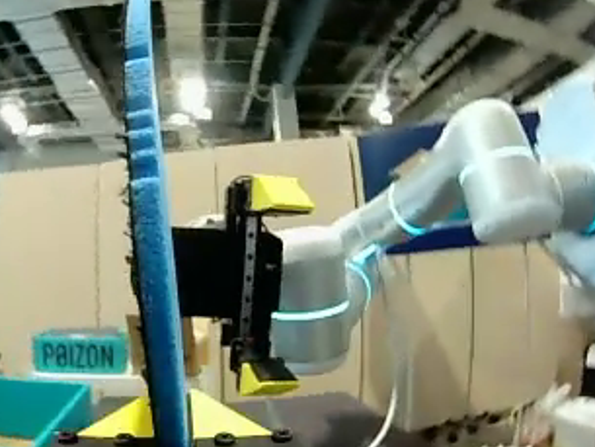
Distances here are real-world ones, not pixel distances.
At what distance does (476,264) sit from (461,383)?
29.57 inches

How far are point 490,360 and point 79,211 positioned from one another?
2.875m

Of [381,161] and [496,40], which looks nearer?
[381,161]

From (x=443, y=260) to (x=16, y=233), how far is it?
9.054ft

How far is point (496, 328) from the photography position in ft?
8.113

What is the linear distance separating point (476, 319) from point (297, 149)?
1.564 metres

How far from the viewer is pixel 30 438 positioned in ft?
2.014

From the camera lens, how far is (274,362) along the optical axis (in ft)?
0.771

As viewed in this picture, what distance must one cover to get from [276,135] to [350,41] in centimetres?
237.1

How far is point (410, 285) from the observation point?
2.417 m

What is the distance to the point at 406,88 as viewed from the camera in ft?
27.174

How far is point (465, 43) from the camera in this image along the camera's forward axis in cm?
690.2

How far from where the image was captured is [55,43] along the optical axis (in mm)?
5326

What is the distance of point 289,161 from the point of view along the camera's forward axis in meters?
2.370

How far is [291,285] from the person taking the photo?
0.474 m

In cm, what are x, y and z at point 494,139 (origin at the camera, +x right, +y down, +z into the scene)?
(26.7, -10.7, 49.5)

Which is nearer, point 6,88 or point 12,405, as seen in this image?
point 12,405

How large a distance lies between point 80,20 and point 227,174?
205.29 inches

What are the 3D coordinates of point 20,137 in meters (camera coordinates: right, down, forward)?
(-5.628, -1.883, 7.026)

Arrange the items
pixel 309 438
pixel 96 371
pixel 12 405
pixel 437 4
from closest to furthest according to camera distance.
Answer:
pixel 12 405 → pixel 309 438 → pixel 96 371 → pixel 437 4

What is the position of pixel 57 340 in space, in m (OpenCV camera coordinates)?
(-0.955, 0.488, 1.424)

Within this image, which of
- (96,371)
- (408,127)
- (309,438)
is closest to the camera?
(309,438)

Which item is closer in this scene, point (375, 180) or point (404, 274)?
point (375, 180)
